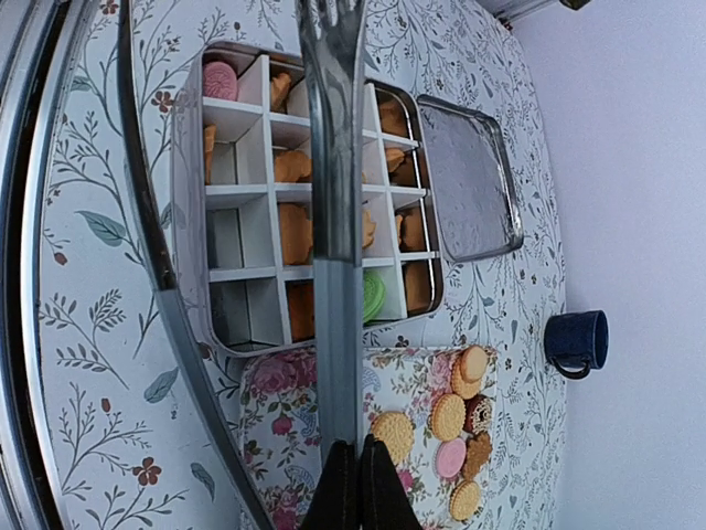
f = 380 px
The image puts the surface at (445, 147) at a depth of 39.3 centimeters.
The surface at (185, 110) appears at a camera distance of 19.3 centimeters.
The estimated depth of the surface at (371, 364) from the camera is 29.8 centimeters.
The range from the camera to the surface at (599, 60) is 52.9 centimeters.
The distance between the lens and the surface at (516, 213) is 48.7 centimeters.
